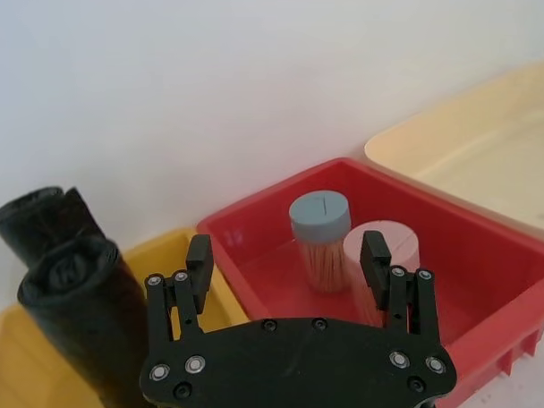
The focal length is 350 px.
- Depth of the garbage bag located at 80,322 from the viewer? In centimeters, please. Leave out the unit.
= 14.3
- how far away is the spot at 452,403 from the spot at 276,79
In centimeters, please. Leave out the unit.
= 29.7
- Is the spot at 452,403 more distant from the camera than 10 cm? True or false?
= true
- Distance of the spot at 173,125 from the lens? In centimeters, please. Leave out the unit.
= 31.8
